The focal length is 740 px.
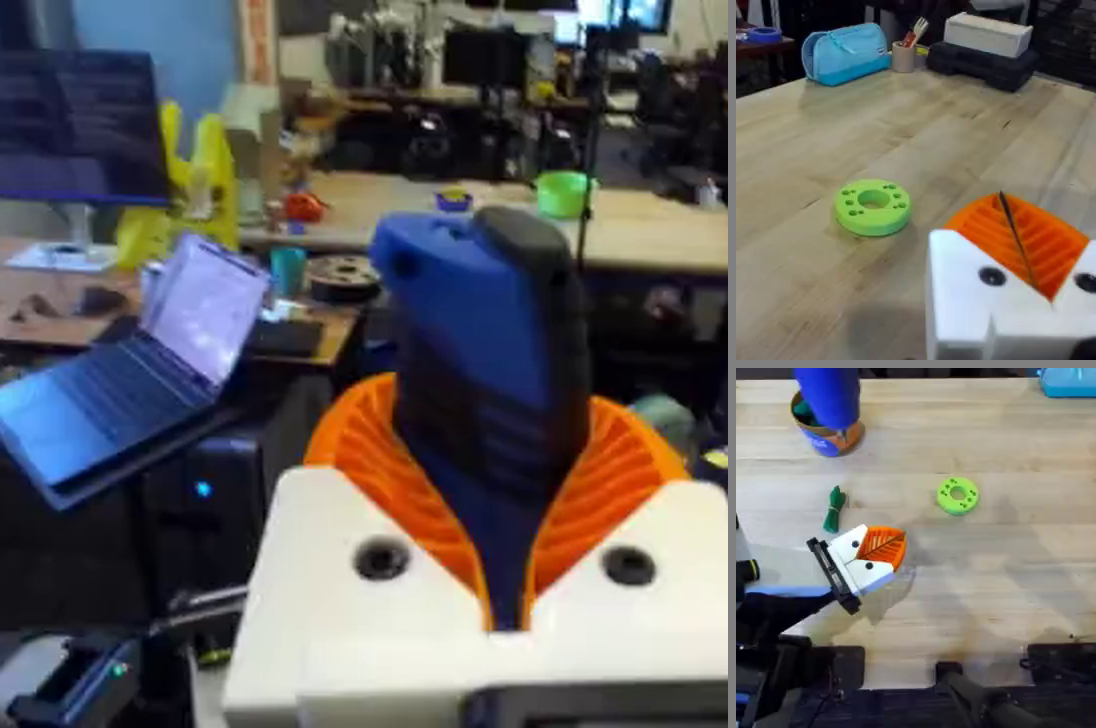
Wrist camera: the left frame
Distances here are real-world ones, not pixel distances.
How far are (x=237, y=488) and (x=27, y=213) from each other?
1897mm

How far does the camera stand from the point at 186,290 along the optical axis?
1236mm

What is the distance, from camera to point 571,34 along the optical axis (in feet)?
19.165

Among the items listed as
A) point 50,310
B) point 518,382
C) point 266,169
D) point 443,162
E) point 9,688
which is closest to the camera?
point 518,382

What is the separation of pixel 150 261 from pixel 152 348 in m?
0.744

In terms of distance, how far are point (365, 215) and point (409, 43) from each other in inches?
107.98

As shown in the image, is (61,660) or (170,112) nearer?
(61,660)

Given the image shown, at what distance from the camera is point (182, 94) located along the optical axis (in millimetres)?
3067

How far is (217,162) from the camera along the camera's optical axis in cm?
198.4

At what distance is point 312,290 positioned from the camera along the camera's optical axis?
1.779 metres

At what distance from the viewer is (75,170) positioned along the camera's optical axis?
6.300 feet

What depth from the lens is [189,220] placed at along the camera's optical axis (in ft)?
6.493

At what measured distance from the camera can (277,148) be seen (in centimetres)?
245.5

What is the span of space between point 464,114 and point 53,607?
3828 millimetres

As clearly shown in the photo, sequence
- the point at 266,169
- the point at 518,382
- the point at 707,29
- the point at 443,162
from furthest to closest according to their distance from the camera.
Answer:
the point at 707,29, the point at 443,162, the point at 266,169, the point at 518,382

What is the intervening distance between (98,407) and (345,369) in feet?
1.817

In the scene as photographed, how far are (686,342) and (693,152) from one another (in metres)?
4.287

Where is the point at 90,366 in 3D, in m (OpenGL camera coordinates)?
(-0.431, -0.004, -1.272)

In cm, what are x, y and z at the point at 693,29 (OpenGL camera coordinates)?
(287.5, 295.8, -611.0)

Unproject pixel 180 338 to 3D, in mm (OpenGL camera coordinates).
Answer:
(-283, 40, -1230)

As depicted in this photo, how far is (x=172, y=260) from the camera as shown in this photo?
1.282m

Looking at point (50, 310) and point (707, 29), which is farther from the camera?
point (707, 29)

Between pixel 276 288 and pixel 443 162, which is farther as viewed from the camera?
pixel 443 162
